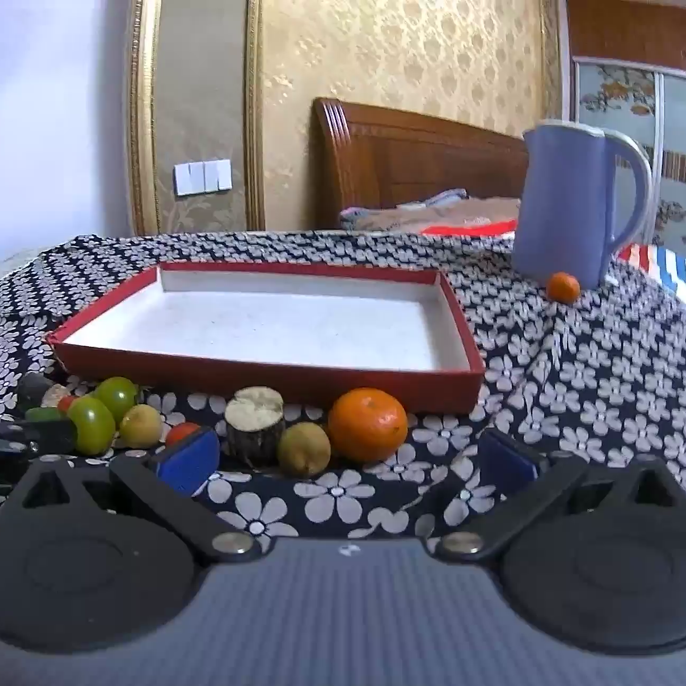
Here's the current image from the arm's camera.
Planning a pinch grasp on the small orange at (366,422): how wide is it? 0.043 meters
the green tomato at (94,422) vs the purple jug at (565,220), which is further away The purple jug
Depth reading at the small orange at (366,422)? 0.203 meters
